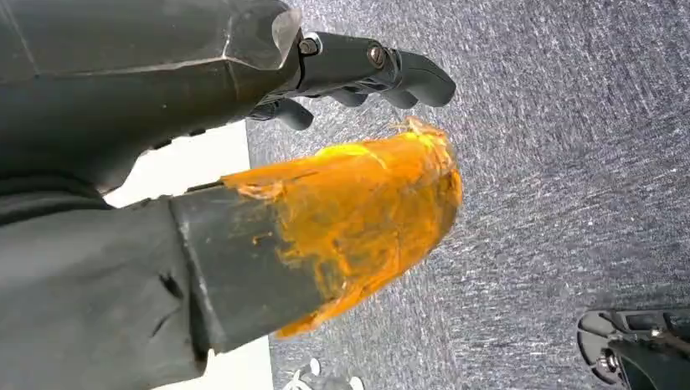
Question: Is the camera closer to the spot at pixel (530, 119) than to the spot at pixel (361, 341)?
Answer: yes

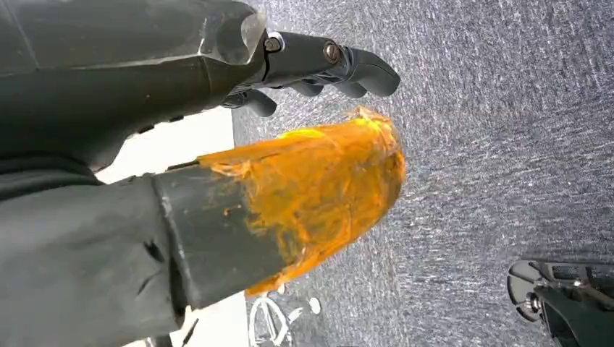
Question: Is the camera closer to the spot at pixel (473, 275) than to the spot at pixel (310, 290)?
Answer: yes

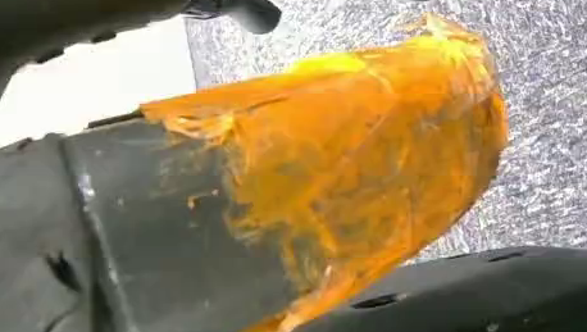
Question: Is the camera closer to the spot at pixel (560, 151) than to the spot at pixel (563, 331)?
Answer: no

